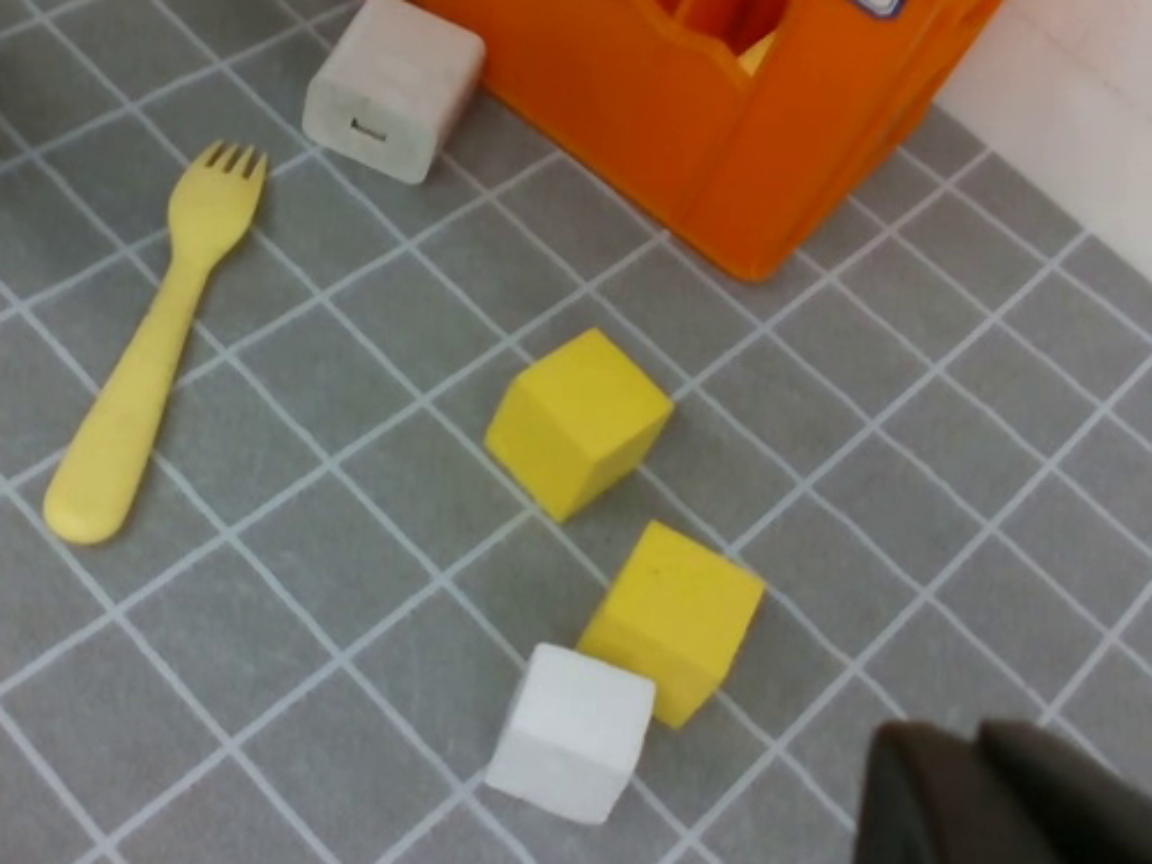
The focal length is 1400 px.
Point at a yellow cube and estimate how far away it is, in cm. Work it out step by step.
Position in the image: (580, 419)
Edge pixels: (517, 477), (636, 367)
Size in pixels = sqrt((636 - 517)^2 + (477 - 367)^2) = 162 px
Real size: about 4.8 cm
Distance from the camera = focal length * real size / size in pixels = 1400 * 4.8 / 162 = 41.5 cm
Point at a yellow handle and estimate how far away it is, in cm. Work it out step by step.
Position in the image: (98, 479)
Edge pixels: (102, 393), (162, 417)
Size in pixels = sqrt((162 - 102)^2 + (417 - 393)^2) = 65 px
Real size: about 1.9 cm
Distance from the camera = focal length * real size / size in pixels = 1400 * 1.9 / 65 = 40.9 cm
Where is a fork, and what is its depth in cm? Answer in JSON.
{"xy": [215, 199], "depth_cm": 45.2}
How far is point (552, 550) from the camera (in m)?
0.418
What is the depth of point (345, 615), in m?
0.392
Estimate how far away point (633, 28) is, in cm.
45.8
